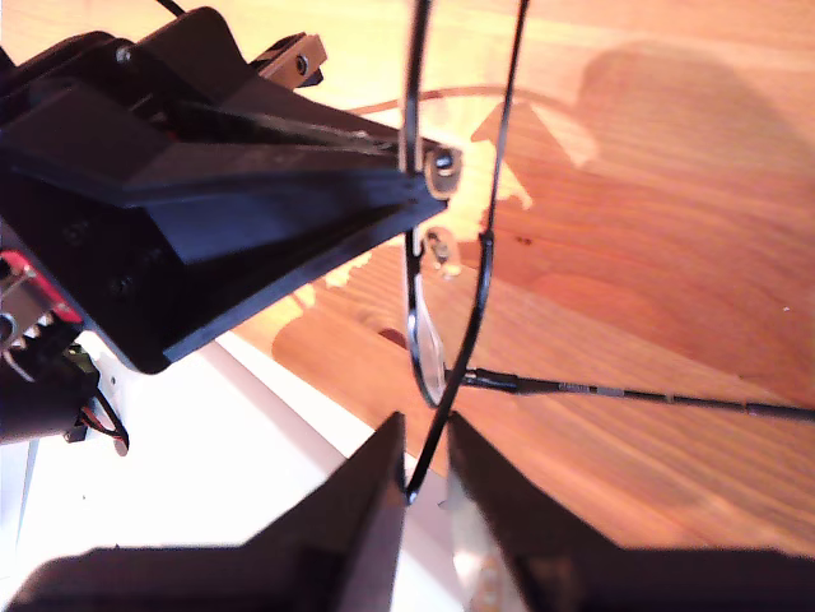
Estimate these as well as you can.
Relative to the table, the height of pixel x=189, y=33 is 12cm.
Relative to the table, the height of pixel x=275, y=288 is 11cm.
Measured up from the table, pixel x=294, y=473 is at 0cm.
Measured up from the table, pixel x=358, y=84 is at 0cm.
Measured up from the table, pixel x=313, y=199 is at 12cm.
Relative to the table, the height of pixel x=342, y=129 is 11cm.
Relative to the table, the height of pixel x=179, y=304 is 12cm.
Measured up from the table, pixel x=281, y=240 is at 11cm.
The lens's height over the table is 20cm.
